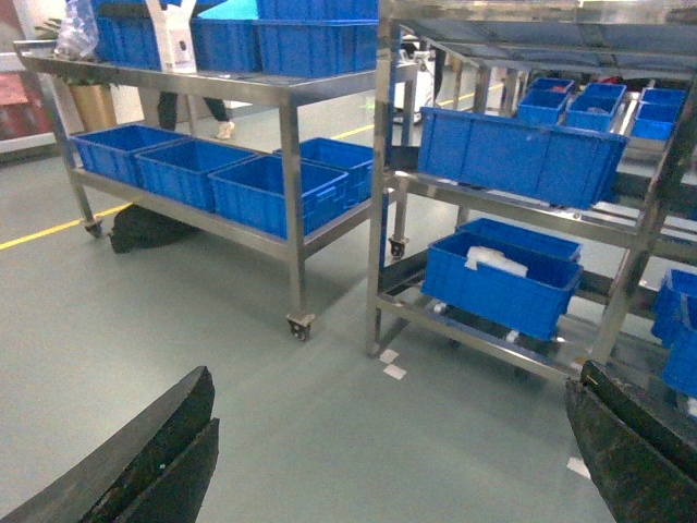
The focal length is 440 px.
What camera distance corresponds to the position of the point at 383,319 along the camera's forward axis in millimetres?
1737

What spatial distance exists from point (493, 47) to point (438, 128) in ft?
0.944

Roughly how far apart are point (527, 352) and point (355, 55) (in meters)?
1.100

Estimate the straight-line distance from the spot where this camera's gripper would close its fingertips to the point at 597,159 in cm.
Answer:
103.9

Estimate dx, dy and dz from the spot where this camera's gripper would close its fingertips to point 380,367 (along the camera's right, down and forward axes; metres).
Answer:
(0.067, 0.304, 1.414)

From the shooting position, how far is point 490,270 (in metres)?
1.284

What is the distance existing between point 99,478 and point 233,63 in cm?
175.0

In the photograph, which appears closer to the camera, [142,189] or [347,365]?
[347,365]

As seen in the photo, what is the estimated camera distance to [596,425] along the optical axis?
0.304ft

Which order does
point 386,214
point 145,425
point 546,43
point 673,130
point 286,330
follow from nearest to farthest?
point 145,425 → point 673,130 → point 546,43 → point 386,214 → point 286,330

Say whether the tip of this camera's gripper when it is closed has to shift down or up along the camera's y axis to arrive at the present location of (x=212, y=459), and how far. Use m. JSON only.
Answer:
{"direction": "down", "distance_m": 0.021}

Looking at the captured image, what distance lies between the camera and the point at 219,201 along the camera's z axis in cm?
161.7

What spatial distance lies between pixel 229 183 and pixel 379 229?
601 millimetres

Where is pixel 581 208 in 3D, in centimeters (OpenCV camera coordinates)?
(50.7, -14.6, 100.1)

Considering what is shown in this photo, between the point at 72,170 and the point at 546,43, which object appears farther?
the point at 72,170

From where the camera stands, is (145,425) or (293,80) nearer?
(145,425)

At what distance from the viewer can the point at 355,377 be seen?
1.470m

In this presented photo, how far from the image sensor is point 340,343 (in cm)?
161.4

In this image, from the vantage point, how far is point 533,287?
1227 millimetres

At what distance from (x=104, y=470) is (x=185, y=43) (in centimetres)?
175.7

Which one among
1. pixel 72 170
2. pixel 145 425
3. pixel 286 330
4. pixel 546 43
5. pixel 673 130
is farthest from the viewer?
pixel 72 170

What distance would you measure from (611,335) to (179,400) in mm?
1135

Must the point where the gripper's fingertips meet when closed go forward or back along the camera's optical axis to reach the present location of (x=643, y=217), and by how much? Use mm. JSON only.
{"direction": "forward", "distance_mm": 783}

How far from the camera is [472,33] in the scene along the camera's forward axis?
3.489 feet

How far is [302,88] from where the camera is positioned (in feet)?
4.043

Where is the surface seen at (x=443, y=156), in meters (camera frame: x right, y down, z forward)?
(0.224, -0.305, 1.156)

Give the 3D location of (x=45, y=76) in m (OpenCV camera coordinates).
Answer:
(-1.393, -0.874, 1.955)
